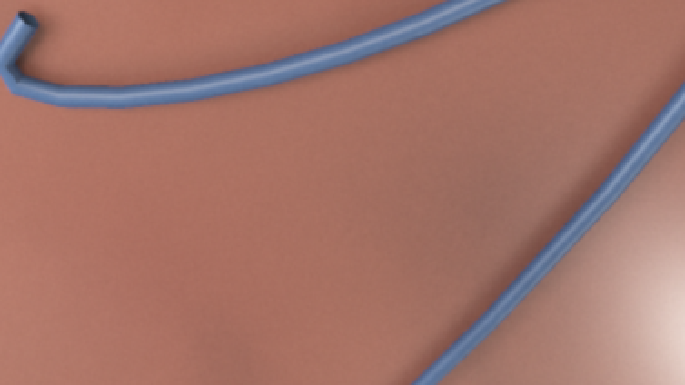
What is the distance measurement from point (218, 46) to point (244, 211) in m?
0.051

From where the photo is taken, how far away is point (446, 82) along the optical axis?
207 millimetres

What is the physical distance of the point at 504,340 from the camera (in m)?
0.260

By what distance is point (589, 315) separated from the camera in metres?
0.255

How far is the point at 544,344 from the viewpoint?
0.261m

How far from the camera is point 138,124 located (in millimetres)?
209

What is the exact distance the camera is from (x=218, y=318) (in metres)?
0.250

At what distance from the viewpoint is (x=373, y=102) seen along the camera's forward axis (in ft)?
0.687

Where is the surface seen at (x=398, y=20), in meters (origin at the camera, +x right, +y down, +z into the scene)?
(0.013, -0.041, 0.194)

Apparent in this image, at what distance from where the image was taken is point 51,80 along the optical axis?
0.201 meters

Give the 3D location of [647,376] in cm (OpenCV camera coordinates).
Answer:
(10.0, 6.1, 27.1)

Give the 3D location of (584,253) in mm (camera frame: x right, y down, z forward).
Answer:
(70, 18, 241)

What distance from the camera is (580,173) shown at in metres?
0.225
